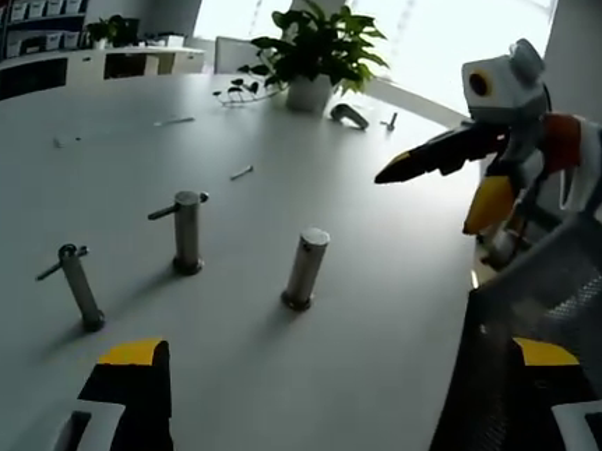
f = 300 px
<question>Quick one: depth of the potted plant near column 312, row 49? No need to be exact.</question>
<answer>74 centimeters</answer>
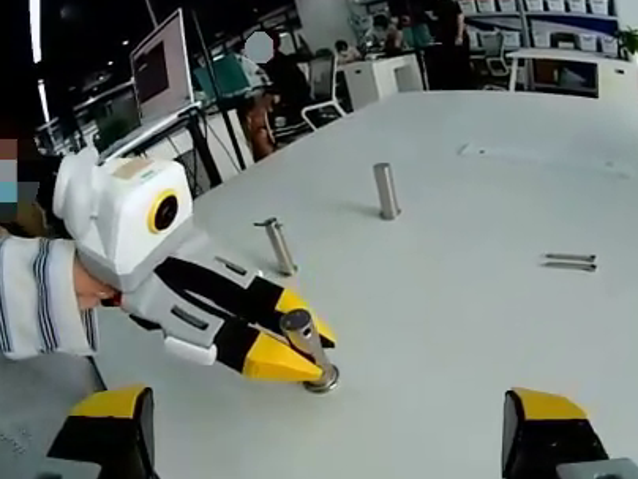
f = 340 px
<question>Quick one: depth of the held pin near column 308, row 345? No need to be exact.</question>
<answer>19 centimeters</answer>
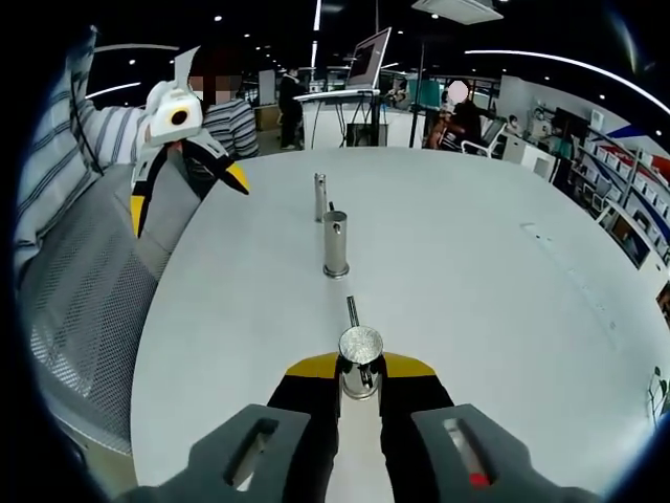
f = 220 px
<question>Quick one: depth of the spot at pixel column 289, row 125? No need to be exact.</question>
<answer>337 centimeters</answer>
